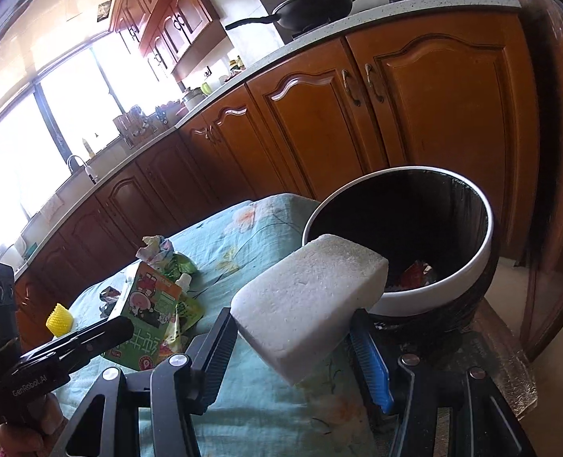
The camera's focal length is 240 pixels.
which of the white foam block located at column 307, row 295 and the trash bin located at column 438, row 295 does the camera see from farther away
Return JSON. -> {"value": "trash bin"}
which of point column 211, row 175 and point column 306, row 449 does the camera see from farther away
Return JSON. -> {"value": "point column 211, row 175"}
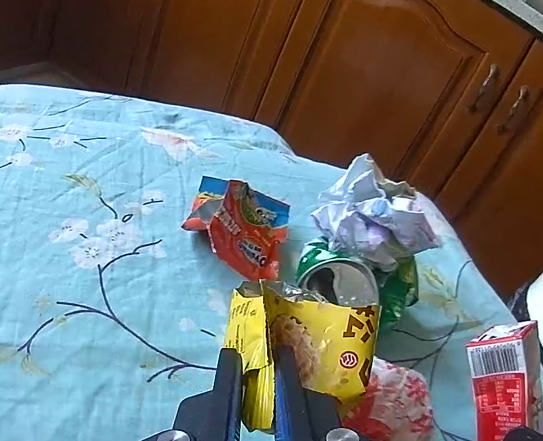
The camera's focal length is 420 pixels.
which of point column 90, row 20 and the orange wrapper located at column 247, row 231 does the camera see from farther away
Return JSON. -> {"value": "point column 90, row 20"}
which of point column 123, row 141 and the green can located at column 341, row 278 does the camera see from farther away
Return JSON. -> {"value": "point column 123, row 141"}
